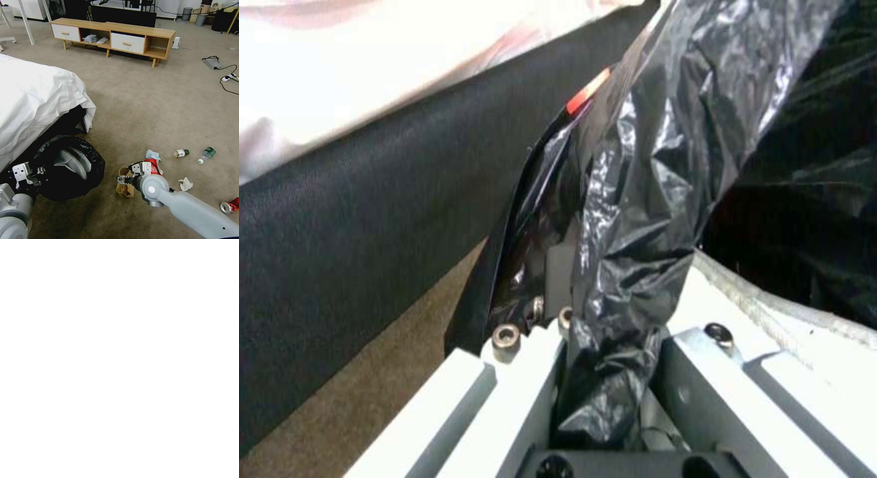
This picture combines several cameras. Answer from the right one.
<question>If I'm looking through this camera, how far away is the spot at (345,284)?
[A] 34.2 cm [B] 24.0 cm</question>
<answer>B</answer>
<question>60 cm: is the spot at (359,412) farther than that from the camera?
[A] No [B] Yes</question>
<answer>A</answer>
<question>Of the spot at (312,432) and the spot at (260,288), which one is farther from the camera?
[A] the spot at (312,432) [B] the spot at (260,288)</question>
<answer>A</answer>
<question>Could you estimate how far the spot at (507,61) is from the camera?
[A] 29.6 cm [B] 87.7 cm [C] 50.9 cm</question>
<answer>A</answer>
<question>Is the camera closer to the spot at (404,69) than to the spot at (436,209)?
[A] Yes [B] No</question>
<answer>A</answer>
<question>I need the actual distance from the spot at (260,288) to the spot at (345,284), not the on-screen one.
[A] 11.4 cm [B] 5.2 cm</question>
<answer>B</answer>
